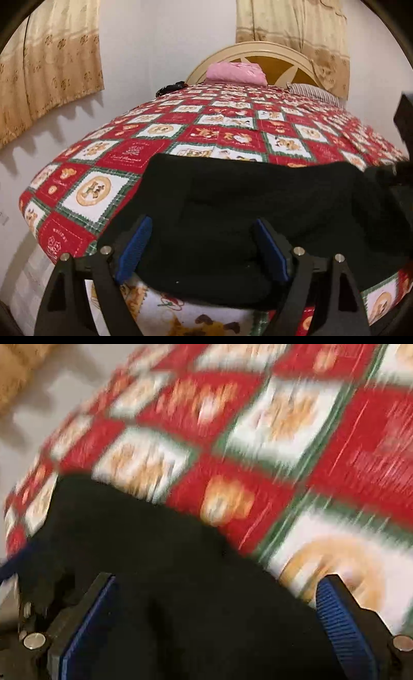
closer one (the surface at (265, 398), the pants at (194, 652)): the pants at (194, 652)
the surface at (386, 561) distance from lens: 12.3 centimeters
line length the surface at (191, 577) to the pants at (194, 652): 4.3 centimeters
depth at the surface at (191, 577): 17.2 centimeters
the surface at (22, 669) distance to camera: 6.5 centimeters
